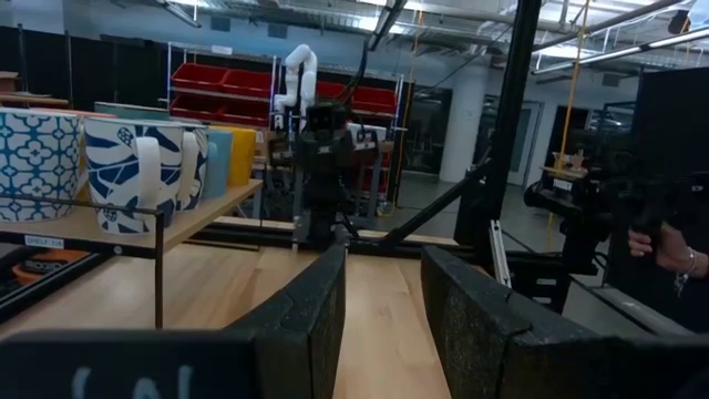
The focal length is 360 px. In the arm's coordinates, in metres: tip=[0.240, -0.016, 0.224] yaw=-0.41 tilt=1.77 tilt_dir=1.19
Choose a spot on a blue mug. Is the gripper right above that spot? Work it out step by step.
Blue mug: at (40, 134)
Where the gripper would land: below the image
Gap right in the image ≈ -0.312 m
Gap up in the image ≈ 0.230 m
Image right, in the arm's axes = (cos(yaw), sin(yaw)) = (cos(-0.41), sin(-0.41)) = (0.917, -0.399)
Image up, in the arm's axes = (-sin(yaw), cos(yaw)) = (0.399, 0.917)
Move = gap right × image right + gap up × image up = -0.312 × (0.917, -0.399) + 0.230 × (0.399, 0.917) = (-0.194, 0.335) m
Target = tip + move = (0.240, -0.016) + (-0.194, 0.335) = (0.046, 0.319) m
Length of the move = √((-0.194)² + 0.335²) = 0.387 m
Lined up (within 0.02 m)? 0.387 ≥ 0.02, so no
